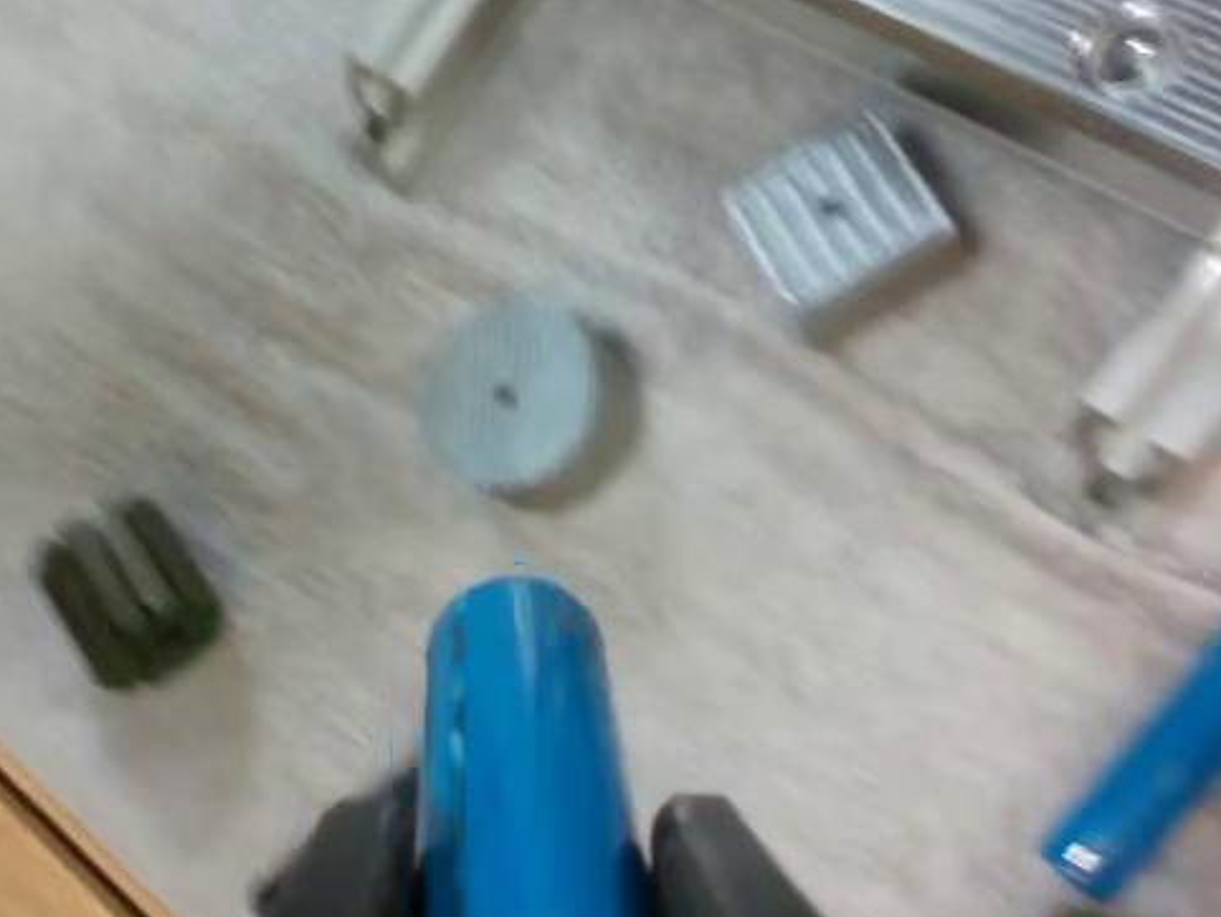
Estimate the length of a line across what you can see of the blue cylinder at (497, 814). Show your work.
True size ~ 1.4 cm
Edge pixels: (421, 816), (628, 813)
Size in pixels = sqrt((628 - 421)**2 + (816 - 813)**2) = 207 px
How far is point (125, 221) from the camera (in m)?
0.495
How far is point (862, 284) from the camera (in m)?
0.346
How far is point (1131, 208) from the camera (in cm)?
34.8
